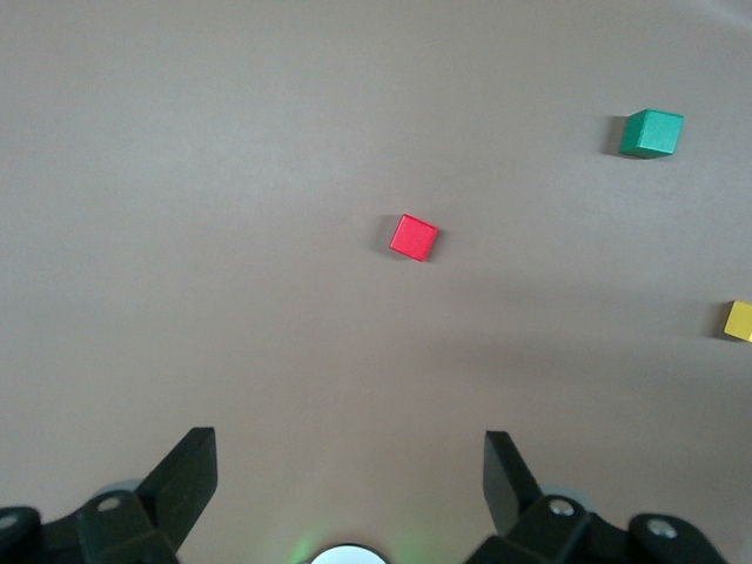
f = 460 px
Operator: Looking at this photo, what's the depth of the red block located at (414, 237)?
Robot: 60.8 cm.
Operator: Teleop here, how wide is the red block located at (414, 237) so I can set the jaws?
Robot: 4.9 cm.
